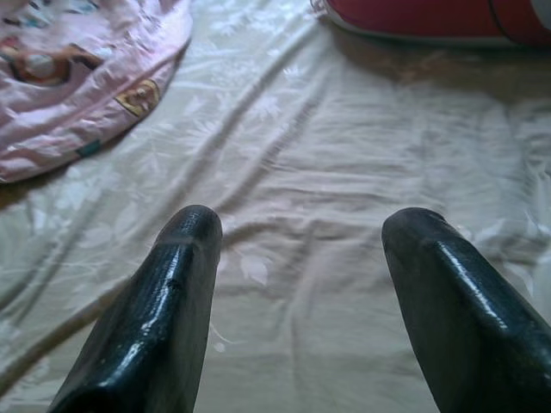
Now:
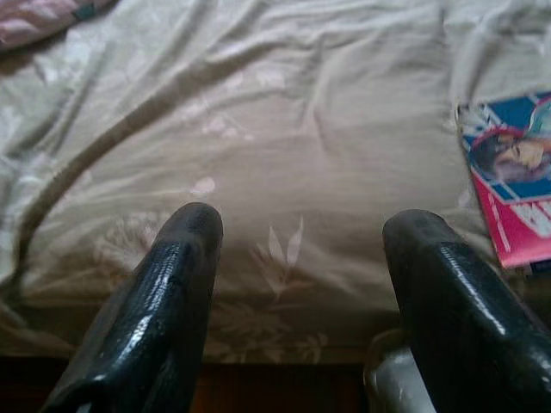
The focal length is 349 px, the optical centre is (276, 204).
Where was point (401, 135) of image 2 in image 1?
[377, 374]
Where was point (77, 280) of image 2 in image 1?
out of view
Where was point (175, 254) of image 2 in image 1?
on the gripper
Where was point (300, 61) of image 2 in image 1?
[287, 251]
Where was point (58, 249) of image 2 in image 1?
out of view
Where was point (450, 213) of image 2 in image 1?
out of view
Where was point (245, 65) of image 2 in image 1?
[232, 246]
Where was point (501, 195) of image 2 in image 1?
out of view
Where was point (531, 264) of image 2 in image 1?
out of view
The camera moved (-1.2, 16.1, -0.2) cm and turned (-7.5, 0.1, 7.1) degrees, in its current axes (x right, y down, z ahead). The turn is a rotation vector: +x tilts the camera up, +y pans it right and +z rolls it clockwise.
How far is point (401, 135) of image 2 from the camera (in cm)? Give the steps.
Match in image 1: (377, 374)
Lens distortion: small
With the camera's turn undone = (377, 374) rotated by (7.5, -0.1, -7.1) degrees = (388, 308)
Parallax in y = 308 - 135 = 173 px
Pixels from centre = 308 - 204 = 104 px
Depth = (focal length * move down - pixels from centre * move ahead) / parallax = (349 * 16.1 - 104 * (-0.2)) / 173 = (5618.9 - (-20.8)) / 173 = 5639.7 / 173 = 32.6 cm
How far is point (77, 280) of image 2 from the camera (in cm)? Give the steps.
Match in image 1: out of view, so can't triangulate
Depth ≈ 31.8 cm
